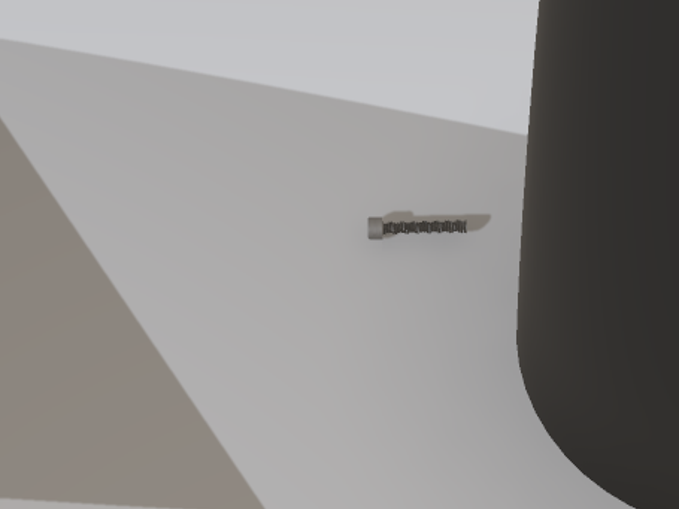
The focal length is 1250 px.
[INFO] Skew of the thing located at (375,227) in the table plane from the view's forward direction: 85 degrees
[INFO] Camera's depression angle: 59 degrees
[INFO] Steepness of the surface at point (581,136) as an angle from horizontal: 88 degrees
